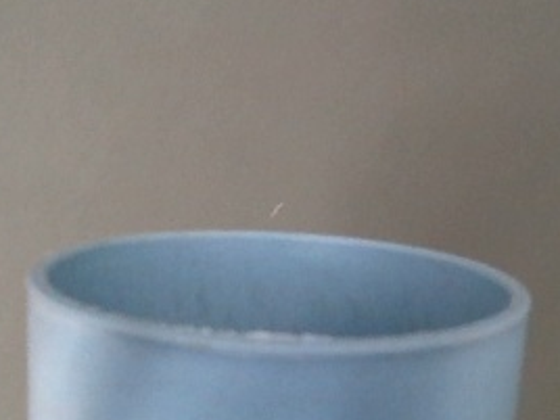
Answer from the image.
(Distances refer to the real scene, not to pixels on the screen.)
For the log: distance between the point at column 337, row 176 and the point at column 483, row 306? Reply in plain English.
Straight-line distance, the point at column 337, row 176 to the point at column 483, row 306: 38.3 centimeters.
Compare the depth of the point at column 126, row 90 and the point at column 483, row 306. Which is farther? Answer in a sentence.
Depth comparison of the point at column 126, row 90 and the point at column 483, row 306: the farther is the point at column 126, row 90.
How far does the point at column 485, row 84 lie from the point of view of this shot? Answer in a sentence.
The estimated depth of the point at column 485, row 84 from the camera is 49.7 centimeters.
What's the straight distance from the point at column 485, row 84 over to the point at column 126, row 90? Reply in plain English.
Straight-line distance, the point at column 485, row 84 to the point at column 126, row 90: 22.5 centimeters.
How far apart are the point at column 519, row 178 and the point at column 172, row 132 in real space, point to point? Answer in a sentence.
distance from the point at column 519, row 178 to the point at column 172, row 132 is roughly 23.0 centimeters
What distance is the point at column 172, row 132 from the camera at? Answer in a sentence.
The point at column 172, row 132 has a depth from the camera of 52.5 centimeters.
